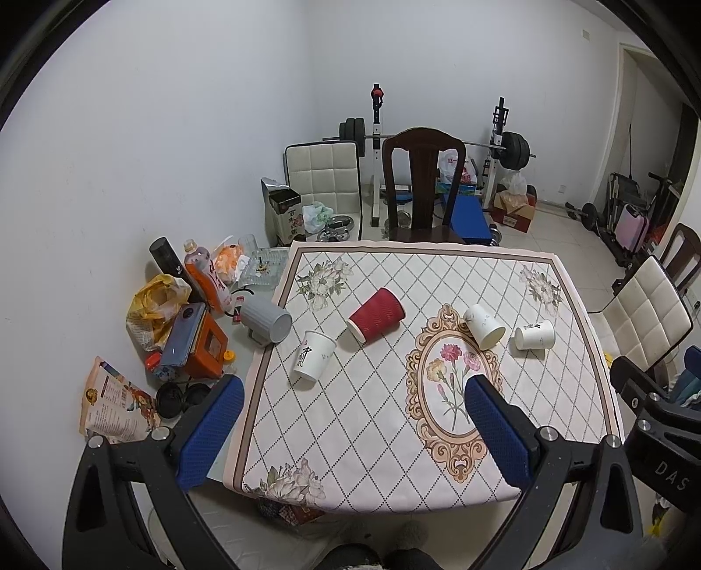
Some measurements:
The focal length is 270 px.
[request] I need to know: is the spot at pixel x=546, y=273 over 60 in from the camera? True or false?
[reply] false
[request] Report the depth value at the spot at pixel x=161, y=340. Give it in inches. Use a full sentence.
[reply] Looking through the camera, the spot at pixel x=161, y=340 is about 19.9 in away.
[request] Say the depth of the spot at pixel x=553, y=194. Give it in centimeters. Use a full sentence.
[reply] Along the camera's viewing axis, the spot at pixel x=553, y=194 is 218.0 cm out.
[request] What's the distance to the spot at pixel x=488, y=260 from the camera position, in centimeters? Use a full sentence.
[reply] The range from the camera to the spot at pixel x=488, y=260 is 74.9 cm.
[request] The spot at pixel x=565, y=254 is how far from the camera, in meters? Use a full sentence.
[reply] The depth of the spot at pixel x=565, y=254 is 1.834 m.
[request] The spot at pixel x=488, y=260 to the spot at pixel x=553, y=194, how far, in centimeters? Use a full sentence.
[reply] Taking depth into account, the spot at pixel x=488, y=260 and the spot at pixel x=553, y=194 are 249.7 cm apart.
